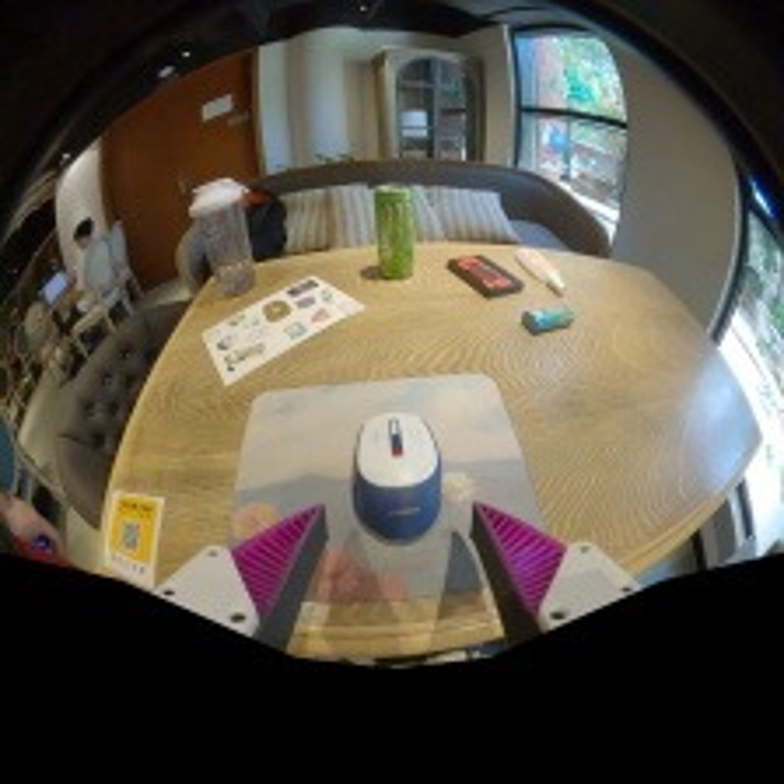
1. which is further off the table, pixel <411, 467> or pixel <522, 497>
pixel <411, 467>
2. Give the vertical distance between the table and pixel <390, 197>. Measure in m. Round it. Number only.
0.14
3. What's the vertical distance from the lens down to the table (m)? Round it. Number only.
0.24
